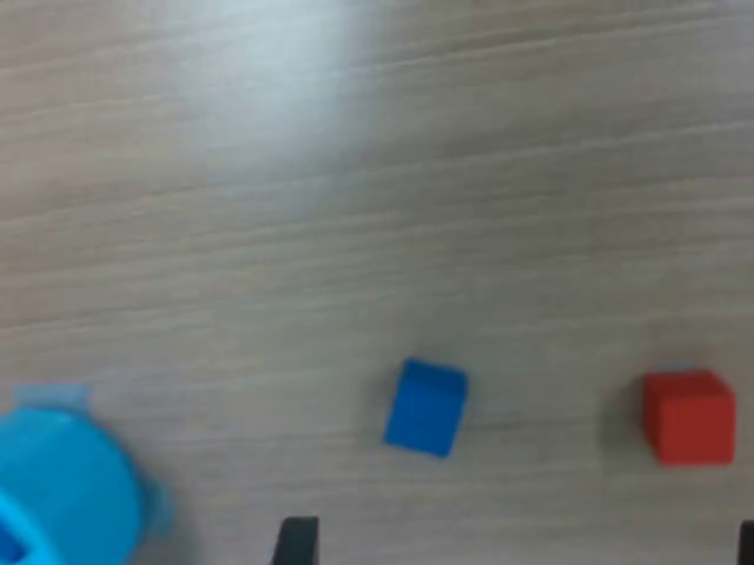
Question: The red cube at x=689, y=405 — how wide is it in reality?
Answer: 0.032m.

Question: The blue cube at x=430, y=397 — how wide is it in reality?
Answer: 0.025m.

